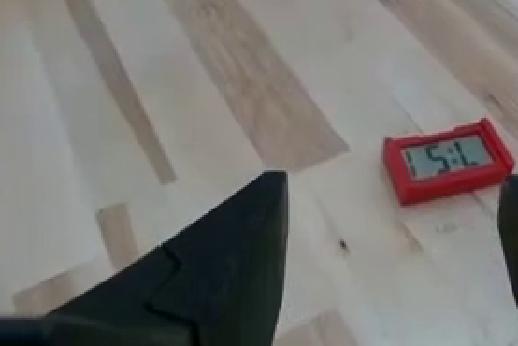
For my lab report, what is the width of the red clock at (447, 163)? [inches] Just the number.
1.3
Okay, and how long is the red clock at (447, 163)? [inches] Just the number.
2.5
